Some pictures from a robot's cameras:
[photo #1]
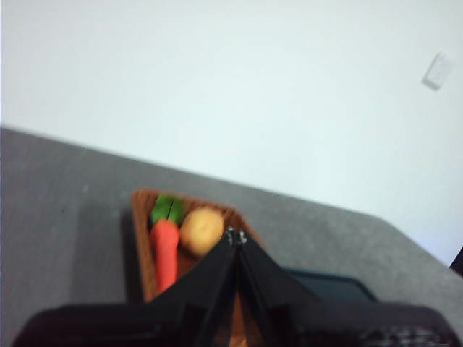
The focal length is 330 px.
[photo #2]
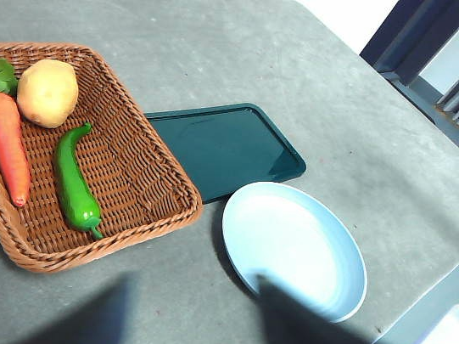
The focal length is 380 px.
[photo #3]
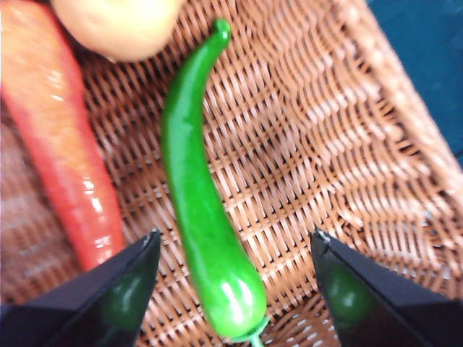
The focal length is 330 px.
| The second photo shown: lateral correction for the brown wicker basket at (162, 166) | Left |
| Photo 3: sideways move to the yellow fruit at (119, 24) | 5.3 cm to the left |
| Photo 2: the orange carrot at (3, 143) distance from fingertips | 33.0 cm |
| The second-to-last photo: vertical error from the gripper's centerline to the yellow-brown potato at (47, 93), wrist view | 3.8 cm up |
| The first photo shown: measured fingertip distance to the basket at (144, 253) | 26.6 cm |
